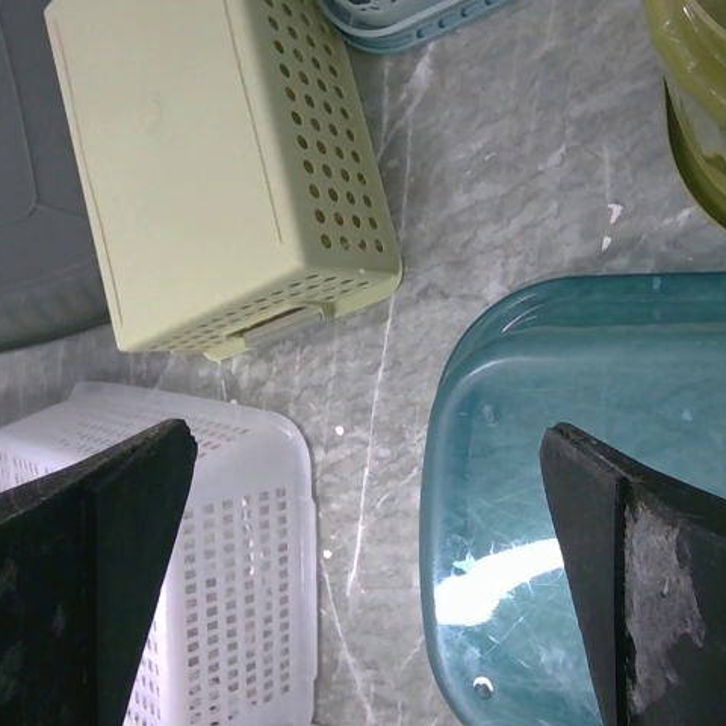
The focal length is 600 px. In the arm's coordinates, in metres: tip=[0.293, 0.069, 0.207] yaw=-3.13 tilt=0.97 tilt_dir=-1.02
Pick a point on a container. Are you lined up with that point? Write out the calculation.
Container: at (238, 207)
Going straight down, the gripper lands at: (556, 378)
Offset right in the image ≈ -0.184 m
Offset up in the image ≈ 0.083 m
Image right, in the arm's axes = (cos(yaw), sin(yaw)) = (cos(-3.13), sin(-3.13)) = (-1.000, -0.012)
Image up, in the arm's axes = (-sin(yaw), cos(yaw)) = (0.012, -1.000)
Move = offset right * image right + offset up * image up = -0.184 * (-1.000, -0.012) + 0.083 * (0.012, -1.000) = (0.185, -0.081) m
Goal = tip + move = (0.293, 0.069) + (0.185, -0.081) = (0.478, -0.012) m
Length of the move = sqrt(0.185^2 + (-0.081)^2) = 0.202 m
Lined up (within 0.02 m)? 0.202 >= 0.02, so no
